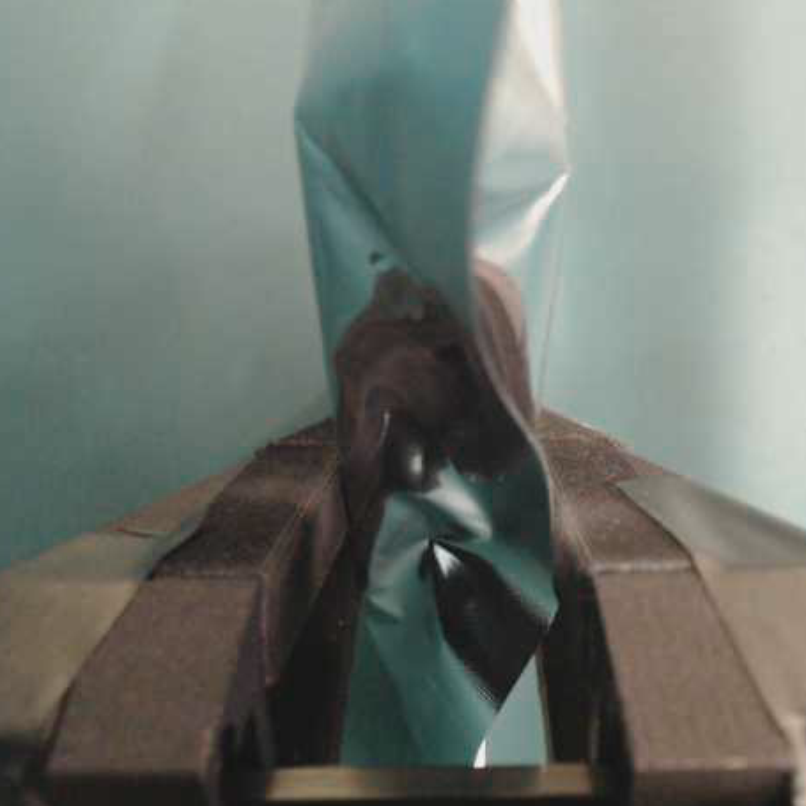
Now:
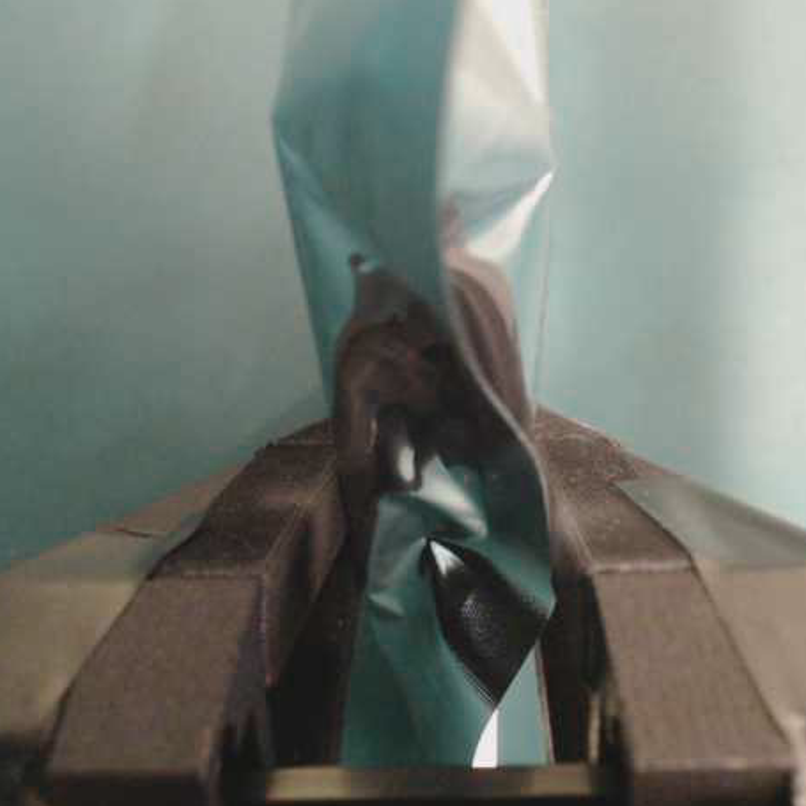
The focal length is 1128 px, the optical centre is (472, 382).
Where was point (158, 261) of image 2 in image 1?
[159, 265]
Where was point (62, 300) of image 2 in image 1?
[63, 303]
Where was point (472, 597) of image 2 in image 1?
[473, 599]
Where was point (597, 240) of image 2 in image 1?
[597, 251]
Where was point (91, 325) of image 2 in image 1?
[91, 328]
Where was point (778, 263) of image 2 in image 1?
[776, 277]
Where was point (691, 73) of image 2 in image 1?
[690, 89]
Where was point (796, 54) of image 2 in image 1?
[793, 72]
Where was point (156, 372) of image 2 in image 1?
[156, 376]
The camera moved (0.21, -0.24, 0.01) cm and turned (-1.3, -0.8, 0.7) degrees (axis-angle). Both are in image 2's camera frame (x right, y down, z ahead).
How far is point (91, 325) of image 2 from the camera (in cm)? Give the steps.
In image 1: (91, 328)
Lens distortion: small
Without the rotation = (91, 328) rotated by (1.3, 0.8, -0.7) degrees = (107, 307)
Disparity in y = 307 - 325 = -18 px
Pixels from centre = 307 - 382 = -75 px
Depth = (focal length * move down - pixels from centre * move ahead) / disparity = (1128 * (-0.24) - (-75) * 0.01) / (-18) = (-270.72 - (-0.75)) / (-18) = -269.97 / (-18) = 15.0 cm
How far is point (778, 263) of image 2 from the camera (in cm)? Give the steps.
In image 1: (776, 277)
Lens distortion: small
Without the rotation = (776, 277) rotated by (1.3, 0.8, -0.7) degrees = (792, 247)
Disparity in y = 247 - 263 = -16 px
Pixels from centre = 247 - 382 = -135 px
Depth = (focal length * move down - pixels from centre * move ahead) / disparity = (1128 * (-0.24) - (-135) * 0.01) / (-16) = (-270.72 - (-1.35)) / (-16) = -269.37 / (-16) = 16.8 cm
